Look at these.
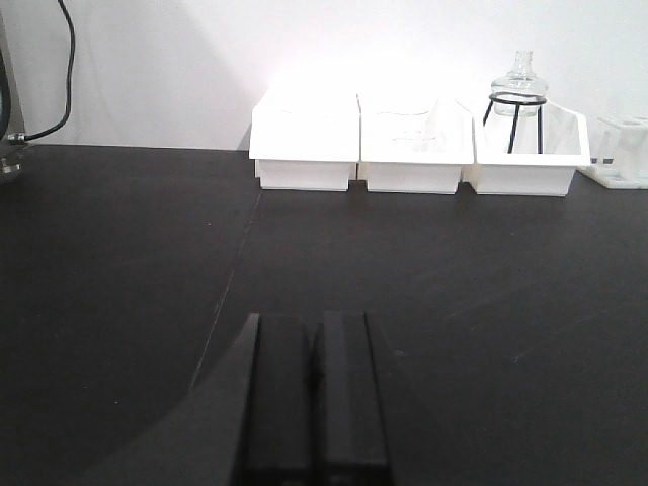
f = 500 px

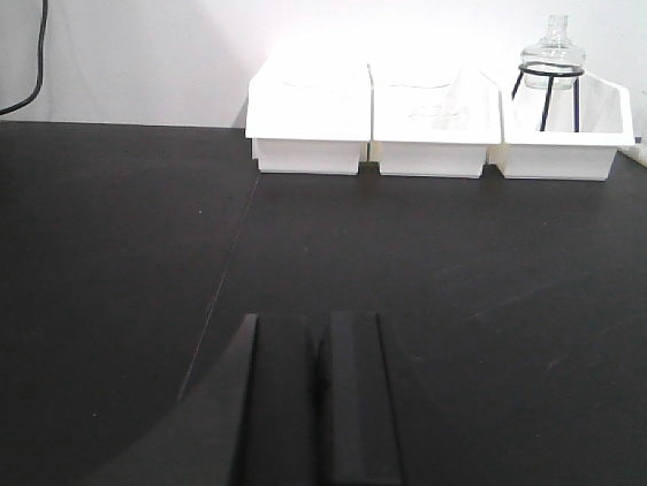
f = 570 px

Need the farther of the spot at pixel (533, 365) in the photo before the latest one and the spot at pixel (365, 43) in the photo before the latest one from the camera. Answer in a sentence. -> Checking the spot at pixel (533, 365) in the photo before the latest one against the spot at pixel (365, 43) in the photo before the latest one, the farther from the camera turns out to be the spot at pixel (365, 43) in the photo before the latest one.
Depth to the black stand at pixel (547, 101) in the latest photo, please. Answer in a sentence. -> The scene depth at the black stand at pixel (547, 101) in the latest photo is 70.4 centimeters.
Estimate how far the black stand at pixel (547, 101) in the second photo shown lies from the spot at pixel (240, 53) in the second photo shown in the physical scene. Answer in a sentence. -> A string stretched from the spot at pixel (240, 53) in the second photo shown to the black stand at pixel (547, 101) in the second photo shown would measure 44.5 centimeters.
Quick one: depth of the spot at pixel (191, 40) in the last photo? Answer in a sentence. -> The distance between the lens and the spot at pixel (191, 40) in the last photo is 84.2 centimeters.
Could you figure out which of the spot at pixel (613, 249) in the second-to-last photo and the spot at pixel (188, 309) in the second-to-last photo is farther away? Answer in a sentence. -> For the spot at pixel (613, 249) in the second-to-last photo versus the spot at pixel (188, 309) in the second-to-last photo, the deeper object is the spot at pixel (613, 249) in the second-to-last photo.
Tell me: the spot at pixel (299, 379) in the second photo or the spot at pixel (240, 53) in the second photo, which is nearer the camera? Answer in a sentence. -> Of the spot at pixel (299, 379) in the second photo and the spot at pixel (240, 53) in the second photo, the camera is closer to the spot at pixel (299, 379) in the second photo.
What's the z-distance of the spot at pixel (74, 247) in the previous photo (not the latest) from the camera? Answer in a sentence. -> Looking through the camera, the spot at pixel (74, 247) in the previous photo (not the latest) is about 54.7 centimeters away.
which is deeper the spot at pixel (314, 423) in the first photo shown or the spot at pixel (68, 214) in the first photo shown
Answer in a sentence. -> Of the pair the spot at pixel (314, 423) in the first photo shown and the spot at pixel (68, 214) in the first photo shown, the one farther out is the spot at pixel (68, 214) in the first photo shown.
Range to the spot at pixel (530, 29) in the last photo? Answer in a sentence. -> The picture puts the spot at pixel (530, 29) in the last photo at a depth of 82.8 centimeters.
